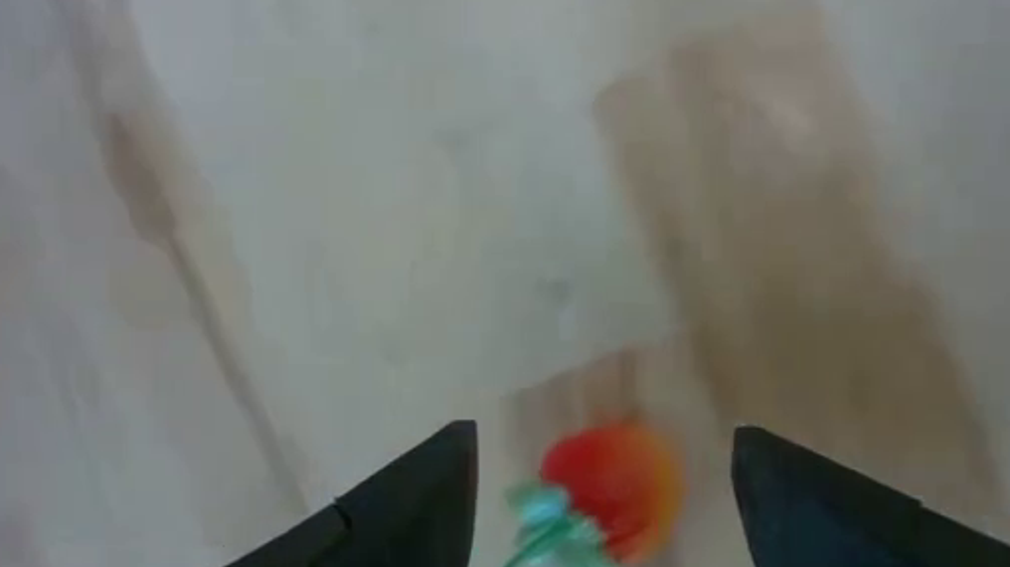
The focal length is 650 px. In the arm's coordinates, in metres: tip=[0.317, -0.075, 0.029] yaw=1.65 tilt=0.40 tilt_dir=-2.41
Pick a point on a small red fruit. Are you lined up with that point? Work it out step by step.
Small red fruit: at (615, 486)
Spot straight below the gripper: (620, 435)
Offset right in the image ≈ -0.001 m
Offset up in the image ≈ -0.009 m
Image right, in the arm's axes = (cos(yaw), sin(yaw)) = (cos(1.65), sin(1.65)) = (-0.079, 0.997)
Image up, in the arm's axes = (-sin(yaw), cos(yaw)) = (-0.997, -0.079)
Move = offset right × image right + offset up × image up = -0.001 × (-0.079, 0.997) + (-0.009) × (-0.997, -0.079) = (0.009, 0.000) m
Target = tip + move = (0.317, -0.075) + (0.009, 0.000) = (0.326, -0.075) m
Distance to move = √(0.009² + 0.000²) = 0.009 m
Lined up (within 0.02 m)? 0.009 < 0.02, so yes
